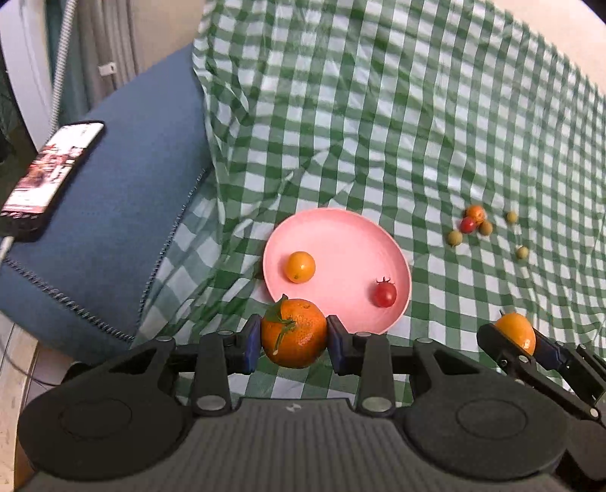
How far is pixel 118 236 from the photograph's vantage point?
0.227 meters

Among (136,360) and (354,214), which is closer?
(136,360)

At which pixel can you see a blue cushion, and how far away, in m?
(125, 211), 0.236 m

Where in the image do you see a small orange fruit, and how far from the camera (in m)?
[300, 267], 0.337 m

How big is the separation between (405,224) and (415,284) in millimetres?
117

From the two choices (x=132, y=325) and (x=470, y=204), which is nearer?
(x=132, y=325)

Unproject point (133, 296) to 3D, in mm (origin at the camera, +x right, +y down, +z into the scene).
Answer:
(-165, 45, 251)

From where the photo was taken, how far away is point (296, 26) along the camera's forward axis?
0.439 meters

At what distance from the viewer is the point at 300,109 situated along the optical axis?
511mm

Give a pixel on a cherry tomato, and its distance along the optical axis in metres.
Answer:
[383,293], 0.345 metres

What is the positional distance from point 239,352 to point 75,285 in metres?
0.183

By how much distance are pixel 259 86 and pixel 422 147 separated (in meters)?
0.360

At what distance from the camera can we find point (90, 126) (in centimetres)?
23.0

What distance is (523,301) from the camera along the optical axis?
1.242 feet

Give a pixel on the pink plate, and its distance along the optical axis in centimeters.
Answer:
(336, 242), 39.8 centimeters

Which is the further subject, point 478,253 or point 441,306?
point 478,253

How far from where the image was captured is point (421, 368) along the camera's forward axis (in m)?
0.079

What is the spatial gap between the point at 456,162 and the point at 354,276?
0.379 meters

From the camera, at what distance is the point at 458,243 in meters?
0.432

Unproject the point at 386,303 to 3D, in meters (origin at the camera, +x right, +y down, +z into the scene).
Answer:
(0.116, 0.065, 0.344)

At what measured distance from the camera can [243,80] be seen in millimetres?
448

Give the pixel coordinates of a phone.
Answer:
(49, 170)
